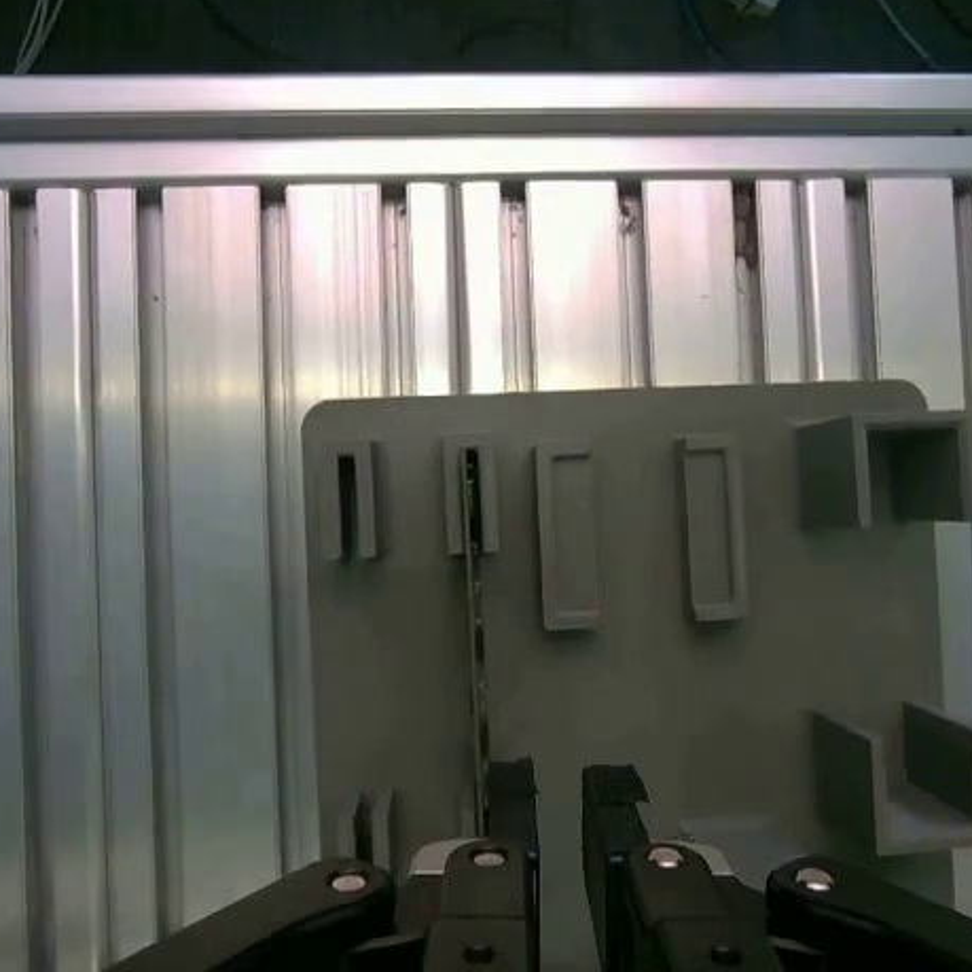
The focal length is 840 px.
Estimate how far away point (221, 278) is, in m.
0.274
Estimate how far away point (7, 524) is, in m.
0.265
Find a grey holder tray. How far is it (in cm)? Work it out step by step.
Pixel: (708, 564)
Edges: (316, 687), (938, 654)
Size in pixels = sqrt((938 - 316)**2 + (687 - 654)**2) = 623 px
Real size ~ 20.4 cm
Depth = focal length * real size / size in pixels = 840 * 20.4 / 623 = 27.5 cm
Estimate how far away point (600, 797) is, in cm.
14.1
